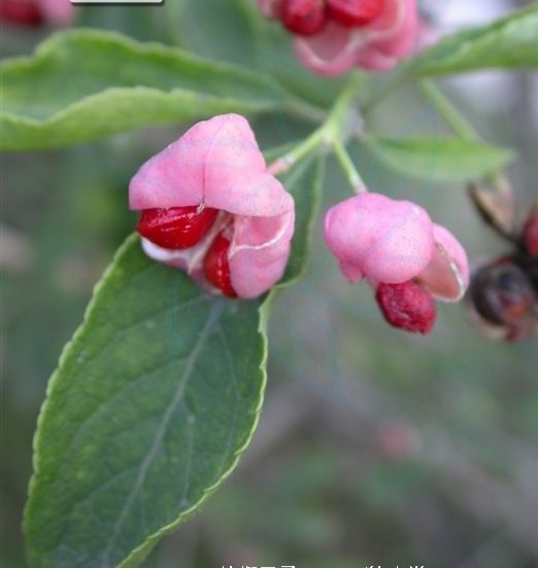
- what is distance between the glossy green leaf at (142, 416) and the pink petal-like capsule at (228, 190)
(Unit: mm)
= 22
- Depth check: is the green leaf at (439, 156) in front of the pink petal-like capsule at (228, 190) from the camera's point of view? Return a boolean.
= False
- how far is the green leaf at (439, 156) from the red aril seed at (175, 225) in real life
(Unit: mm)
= 34
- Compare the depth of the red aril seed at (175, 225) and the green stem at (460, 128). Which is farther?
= green stem
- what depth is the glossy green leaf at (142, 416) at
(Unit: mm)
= 122
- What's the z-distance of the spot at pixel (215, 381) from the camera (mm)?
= 122
